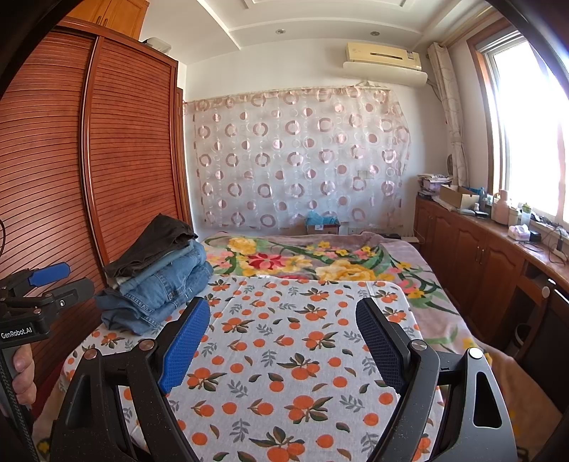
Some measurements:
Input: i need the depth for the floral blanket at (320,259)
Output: Approximately 1241 millimetres
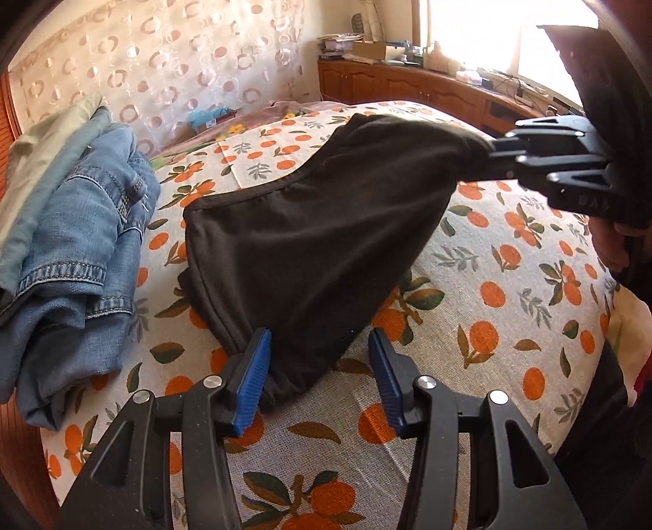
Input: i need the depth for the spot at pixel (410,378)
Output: Approximately 78 millimetres
